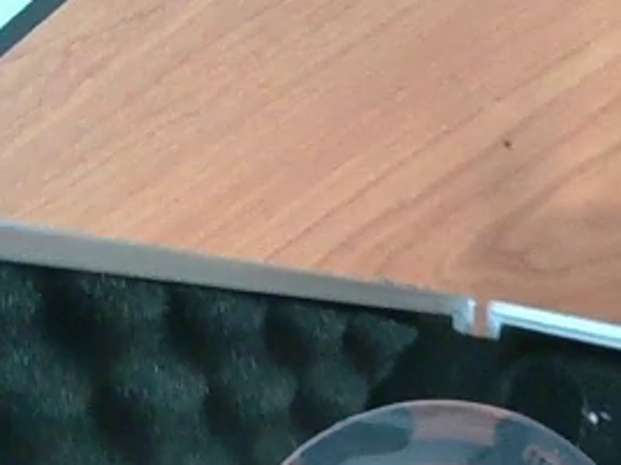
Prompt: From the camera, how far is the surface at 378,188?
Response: 29.4 centimeters

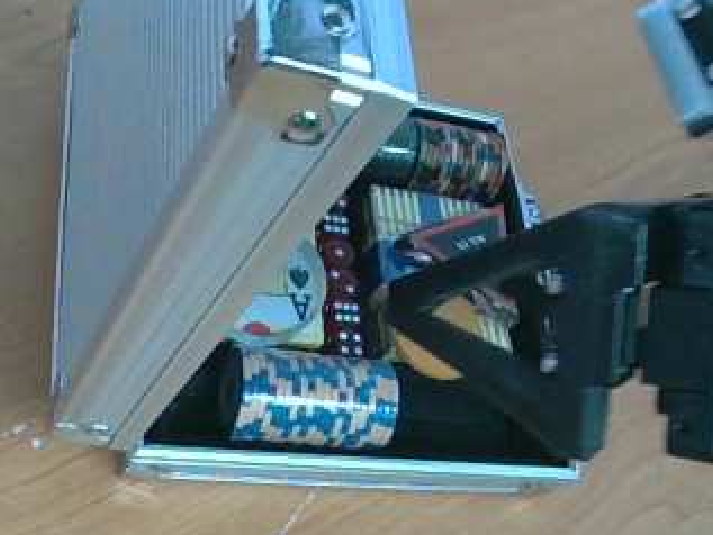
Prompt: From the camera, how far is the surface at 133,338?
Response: 23.9 centimeters

